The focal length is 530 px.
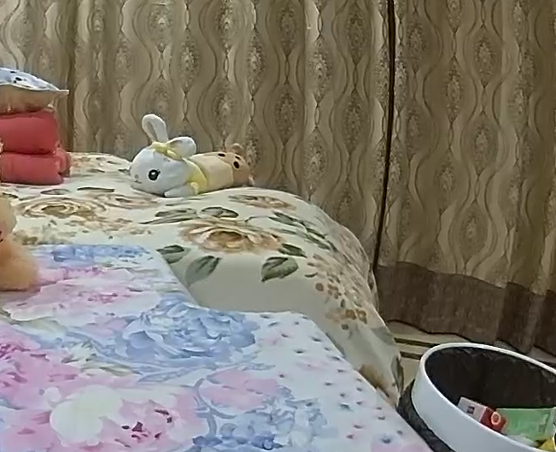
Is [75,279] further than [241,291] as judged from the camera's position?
No

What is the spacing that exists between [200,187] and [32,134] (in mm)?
451

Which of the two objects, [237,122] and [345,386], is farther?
[237,122]

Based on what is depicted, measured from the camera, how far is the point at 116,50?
1.932m

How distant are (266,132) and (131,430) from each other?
5.534ft

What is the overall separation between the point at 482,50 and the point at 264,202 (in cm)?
126.3

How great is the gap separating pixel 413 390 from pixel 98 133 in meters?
1.822

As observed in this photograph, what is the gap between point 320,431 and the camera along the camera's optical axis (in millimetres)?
384

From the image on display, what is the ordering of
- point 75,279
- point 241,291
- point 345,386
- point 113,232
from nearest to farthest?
point 345,386
point 75,279
point 241,291
point 113,232

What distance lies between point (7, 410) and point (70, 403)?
50mm

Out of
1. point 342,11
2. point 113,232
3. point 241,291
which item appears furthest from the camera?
point 342,11

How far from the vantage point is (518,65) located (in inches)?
72.44

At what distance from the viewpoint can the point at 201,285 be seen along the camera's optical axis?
2.835 ft

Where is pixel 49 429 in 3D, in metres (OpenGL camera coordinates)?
(-0.159, -0.144, -0.328)

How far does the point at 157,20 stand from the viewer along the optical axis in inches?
75.91

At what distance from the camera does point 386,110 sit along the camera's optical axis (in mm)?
1909

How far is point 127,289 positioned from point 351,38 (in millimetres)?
1585

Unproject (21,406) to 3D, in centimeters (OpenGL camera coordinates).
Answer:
(-19.2, -13.7, -35.1)

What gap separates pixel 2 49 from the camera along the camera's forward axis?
1.927m

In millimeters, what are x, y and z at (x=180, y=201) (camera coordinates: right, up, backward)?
(-213, 55, -1156)

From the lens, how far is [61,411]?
0.356 metres

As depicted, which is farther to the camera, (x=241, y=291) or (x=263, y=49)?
(x=263, y=49)

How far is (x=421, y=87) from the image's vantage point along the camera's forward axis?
1932mm
